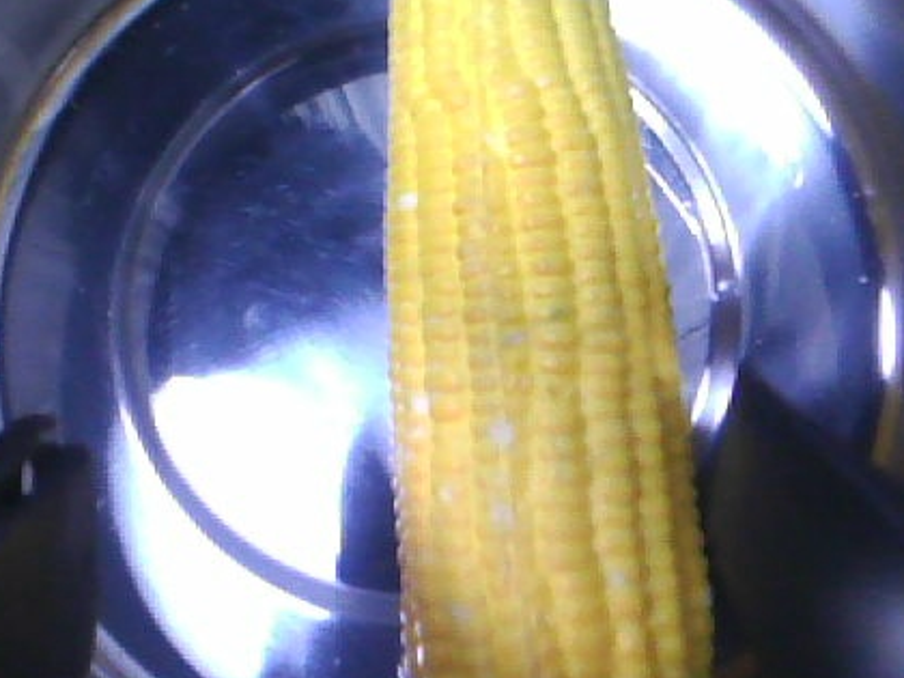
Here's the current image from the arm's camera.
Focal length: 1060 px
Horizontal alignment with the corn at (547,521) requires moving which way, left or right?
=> right
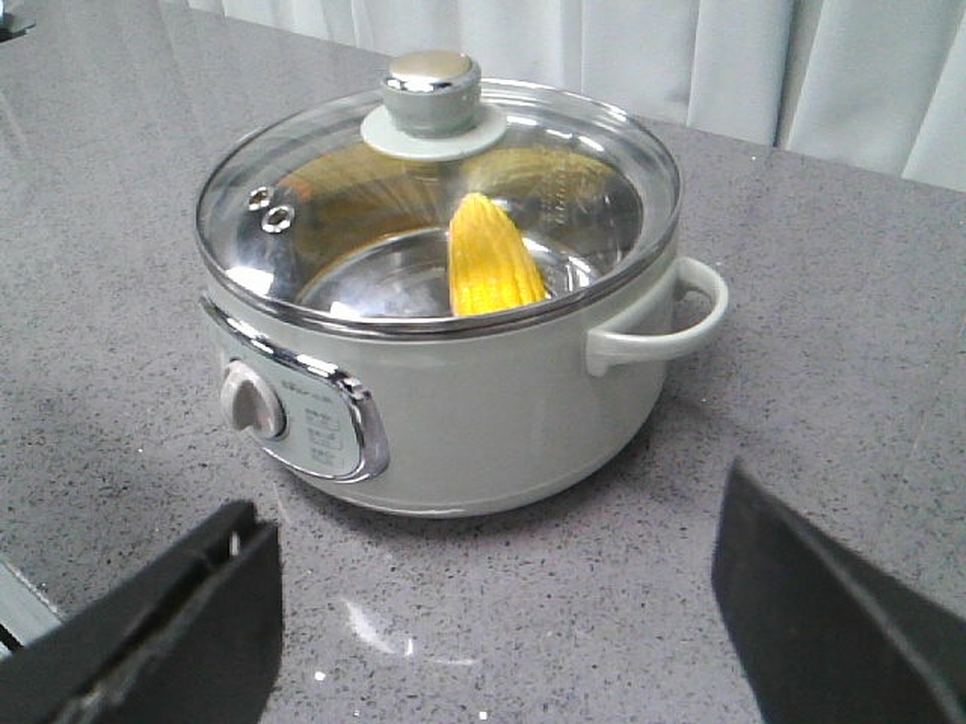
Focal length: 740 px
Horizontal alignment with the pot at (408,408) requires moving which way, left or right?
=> left
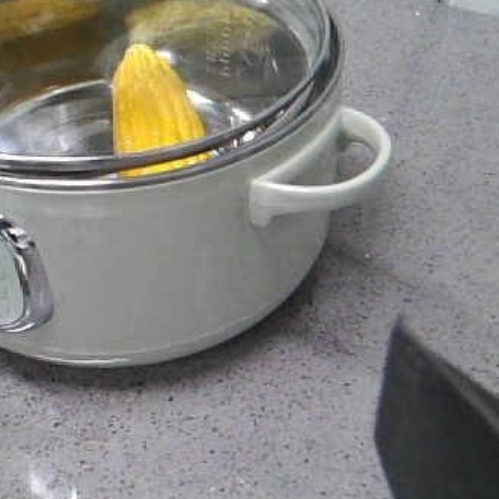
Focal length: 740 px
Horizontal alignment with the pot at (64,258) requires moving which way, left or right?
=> left
